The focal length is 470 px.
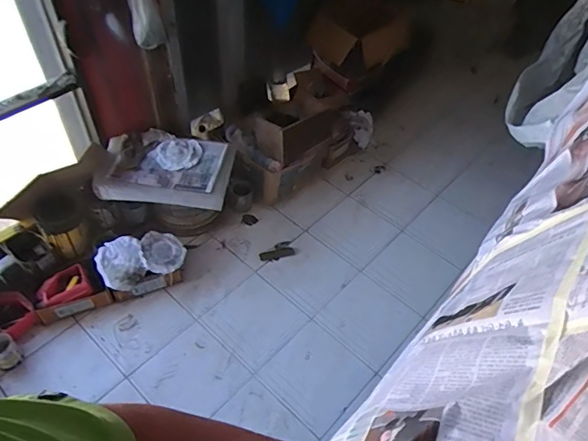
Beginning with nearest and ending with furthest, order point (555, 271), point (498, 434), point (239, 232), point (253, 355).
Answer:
1. point (498, 434)
2. point (555, 271)
3. point (253, 355)
4. point (239, 232)

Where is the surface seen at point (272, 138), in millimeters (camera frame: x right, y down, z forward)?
(-88, -334, 1946)

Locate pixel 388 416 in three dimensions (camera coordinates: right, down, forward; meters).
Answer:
(0.113, 0.235, 0.569)

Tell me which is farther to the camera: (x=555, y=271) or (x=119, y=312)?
(x=119, y=312)

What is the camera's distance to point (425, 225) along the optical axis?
207.1 cm

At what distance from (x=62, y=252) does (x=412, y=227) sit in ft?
4.76

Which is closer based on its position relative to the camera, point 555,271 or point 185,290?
point 555,271

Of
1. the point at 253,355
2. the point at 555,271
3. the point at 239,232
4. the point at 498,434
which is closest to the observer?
the point at 498,434

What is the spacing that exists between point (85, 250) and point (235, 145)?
74.5 cm

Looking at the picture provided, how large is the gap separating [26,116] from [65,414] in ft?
5.33

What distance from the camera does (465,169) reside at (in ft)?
7.83

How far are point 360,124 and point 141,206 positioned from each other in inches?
46.12

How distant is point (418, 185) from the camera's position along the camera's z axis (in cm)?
231.1

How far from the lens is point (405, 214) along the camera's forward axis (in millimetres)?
2127

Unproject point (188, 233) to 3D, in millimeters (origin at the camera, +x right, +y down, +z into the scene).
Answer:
(-449, 55, 2026)

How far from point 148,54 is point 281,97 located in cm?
77.6

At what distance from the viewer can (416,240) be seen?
79.31 inches

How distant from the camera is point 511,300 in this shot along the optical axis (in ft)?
1.98

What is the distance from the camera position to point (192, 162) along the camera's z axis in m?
1.81

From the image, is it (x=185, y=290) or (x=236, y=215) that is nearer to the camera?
(x=185, y=290)

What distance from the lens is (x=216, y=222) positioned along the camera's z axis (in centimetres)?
208.3

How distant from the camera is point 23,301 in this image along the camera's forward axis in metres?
1.76

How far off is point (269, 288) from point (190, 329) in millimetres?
344
